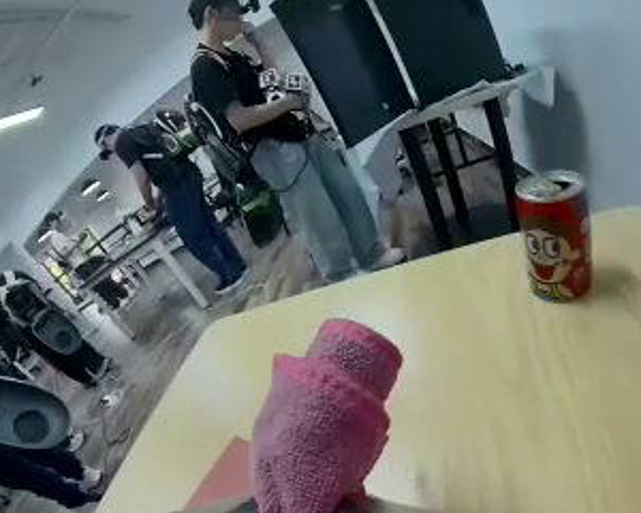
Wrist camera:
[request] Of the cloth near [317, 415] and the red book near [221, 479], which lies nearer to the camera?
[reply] the cloth
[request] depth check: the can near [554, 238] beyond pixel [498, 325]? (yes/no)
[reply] no
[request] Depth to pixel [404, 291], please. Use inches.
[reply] approx. 13.2 in
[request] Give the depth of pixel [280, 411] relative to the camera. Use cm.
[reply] approx. 8.7 cm
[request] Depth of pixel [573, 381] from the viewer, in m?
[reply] approx. 0.166 m
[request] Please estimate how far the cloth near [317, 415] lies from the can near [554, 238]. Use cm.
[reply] approx. 20.9 cm
